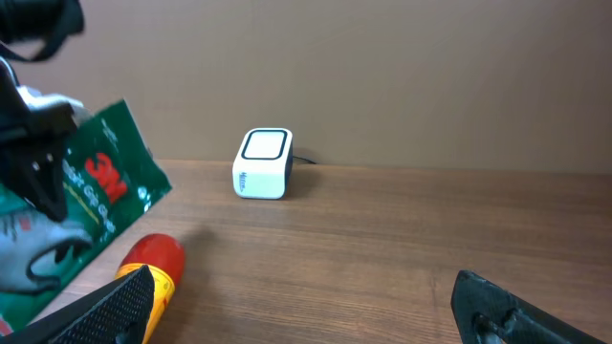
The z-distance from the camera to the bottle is 0.319 m.
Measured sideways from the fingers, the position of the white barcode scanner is 0.068 m left.
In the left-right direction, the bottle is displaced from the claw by 0.151 m left.
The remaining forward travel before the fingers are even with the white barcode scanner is 0.412 m.
